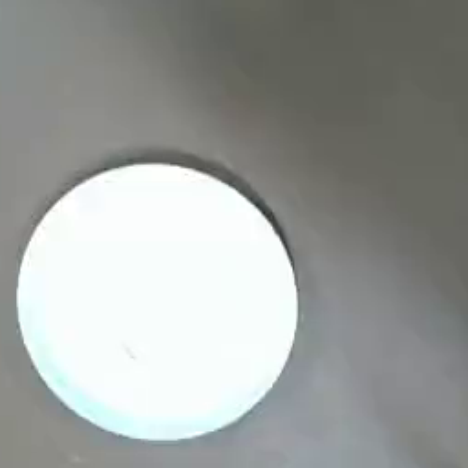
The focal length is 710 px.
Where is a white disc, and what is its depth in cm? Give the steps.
Pixel: (159, 298)
Opposite edges: (17, 301), (297, 301)
Apparent span = 297 - 17 = 280 px
True span: about 18.6 cm
Distance = focal length * true span / apparent span = 710 * 18.6 / 280 = 47.2 cm
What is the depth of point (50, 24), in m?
0.45
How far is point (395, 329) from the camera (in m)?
0.48
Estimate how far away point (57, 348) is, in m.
0.48
